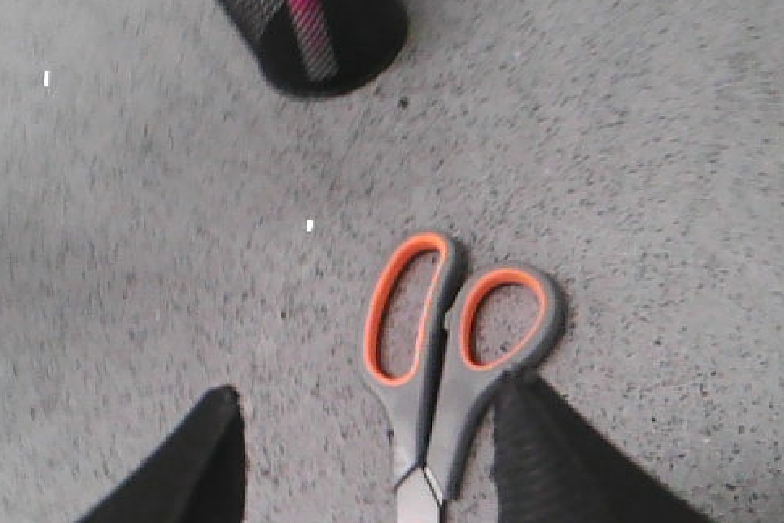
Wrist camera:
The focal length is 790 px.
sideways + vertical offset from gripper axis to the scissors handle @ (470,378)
right 38 mm and down 87 mm
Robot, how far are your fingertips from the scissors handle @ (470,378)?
184 mm
